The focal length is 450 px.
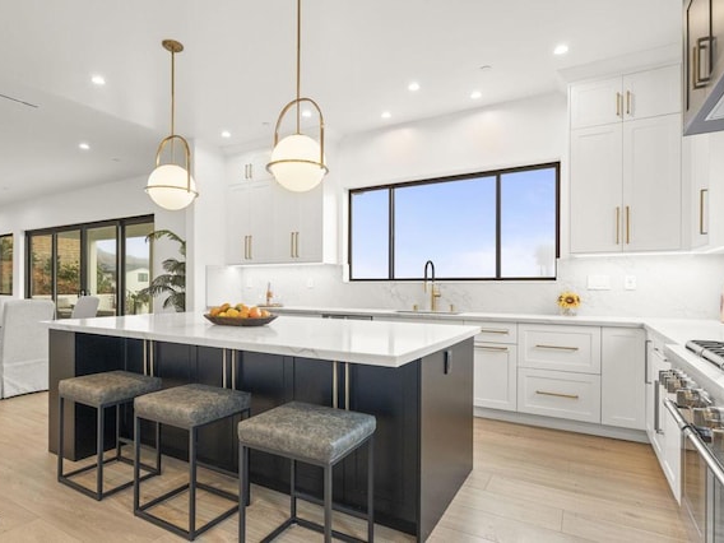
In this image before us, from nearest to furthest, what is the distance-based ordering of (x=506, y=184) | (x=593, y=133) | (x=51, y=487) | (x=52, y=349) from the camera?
(x=51, y=487) → (x=52, y=349) → (x=593, y=133) → (x=506, y=184)

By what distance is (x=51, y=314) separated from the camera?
180 inches

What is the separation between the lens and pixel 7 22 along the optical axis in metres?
2.76

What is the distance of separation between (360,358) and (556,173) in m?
3.17

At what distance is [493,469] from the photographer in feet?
8.95

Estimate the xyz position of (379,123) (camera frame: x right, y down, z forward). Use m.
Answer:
(0.17, -1.53, 4.62)

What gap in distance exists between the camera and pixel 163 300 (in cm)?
580

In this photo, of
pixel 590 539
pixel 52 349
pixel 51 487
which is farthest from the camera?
pixel 52 349

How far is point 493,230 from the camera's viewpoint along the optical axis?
14.3 feet

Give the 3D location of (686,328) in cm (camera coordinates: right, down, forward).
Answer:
(190, 33, 267)

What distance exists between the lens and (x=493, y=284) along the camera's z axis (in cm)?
425

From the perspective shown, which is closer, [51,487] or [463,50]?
[51,487]

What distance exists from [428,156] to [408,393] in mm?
3074

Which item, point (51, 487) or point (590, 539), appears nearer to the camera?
point (590, 539)

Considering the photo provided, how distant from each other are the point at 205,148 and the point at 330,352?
169 inches

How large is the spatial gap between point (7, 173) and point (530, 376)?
7662 millimetres

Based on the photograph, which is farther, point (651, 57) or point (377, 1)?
point (651, 57)

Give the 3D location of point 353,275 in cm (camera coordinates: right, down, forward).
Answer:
(-10, 5, 510)

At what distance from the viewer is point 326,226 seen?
193 inches

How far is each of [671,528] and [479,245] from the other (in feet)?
9.07

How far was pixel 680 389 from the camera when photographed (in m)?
1.57

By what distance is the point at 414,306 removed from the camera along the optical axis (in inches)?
174

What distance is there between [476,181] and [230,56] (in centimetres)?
251
